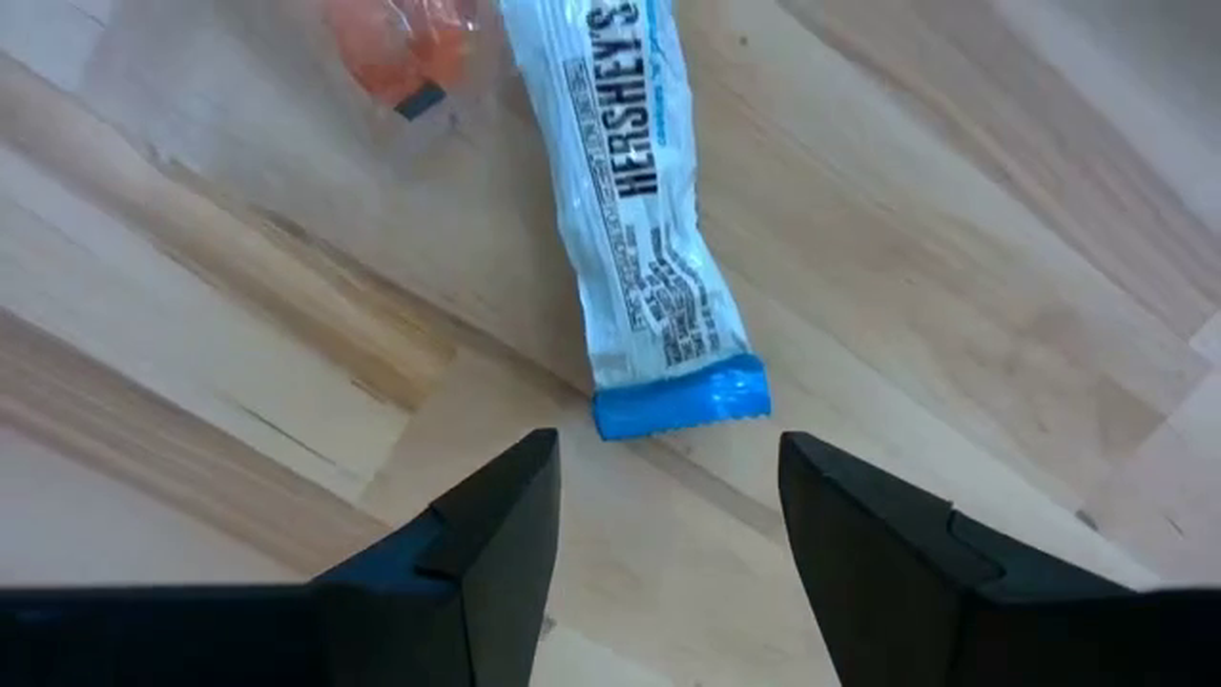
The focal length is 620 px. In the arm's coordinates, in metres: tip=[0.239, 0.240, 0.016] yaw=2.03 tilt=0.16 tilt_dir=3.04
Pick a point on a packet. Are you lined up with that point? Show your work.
Packet: at (680, 378)
Spot straight below the gripper: (667, 443)
Error right in the picture ≈ 0.002 m
Error up in the picture ≈ 0.013 m
Picture right, in the arm's axes = (cos(yaw), sin(yaw)) = (cos(2.03), sin(2.03)) = (-0.443, 0.896)
Picture up, in the arm's axes = (-sin(yaw), cos(yaw)) = (-0.896, -0.443)
Move = error right × picture right + error up × picture up = 0.002 × (-0.443, 0.896) + 0.013 × (-0.896, -0.443) = (-0.013, -0.004) m
Target = tip + move = (0.239, 0.240) + (-0.013, -0.004) = (0.226, 0.236) m
Distance to move = √((-0.013)² + (-0.004)²) = 0.014 m
Lined up (within 0.02 m)? 0.014 < 0.02, so yes
